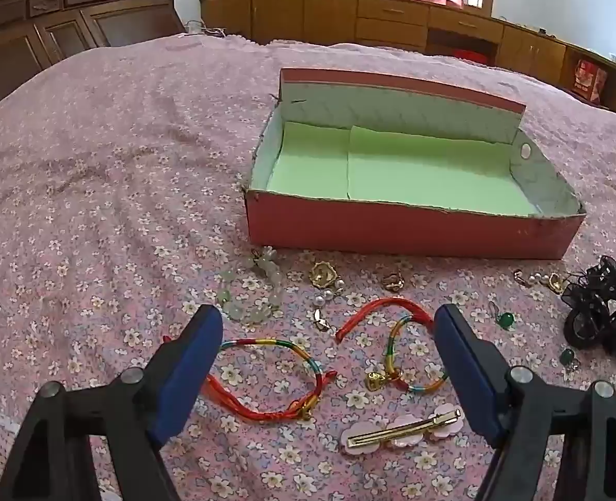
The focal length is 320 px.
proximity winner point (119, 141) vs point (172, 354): point (172, 354)
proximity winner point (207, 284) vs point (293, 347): point (293, 347)
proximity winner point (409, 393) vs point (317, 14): point (409, 393)
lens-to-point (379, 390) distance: 147 mm
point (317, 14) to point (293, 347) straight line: 2255 mm
